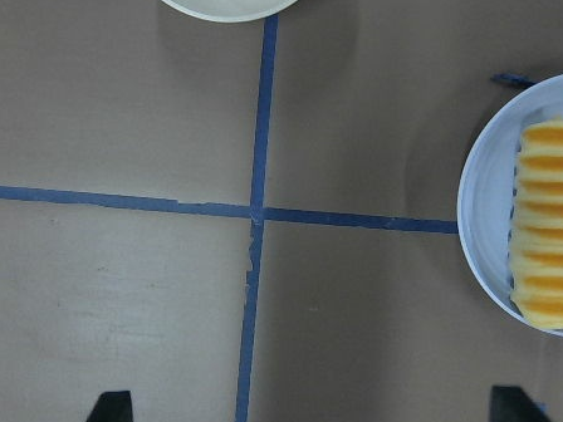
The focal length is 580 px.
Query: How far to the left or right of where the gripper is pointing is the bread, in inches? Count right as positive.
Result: +8
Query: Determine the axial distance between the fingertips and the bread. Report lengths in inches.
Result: 10
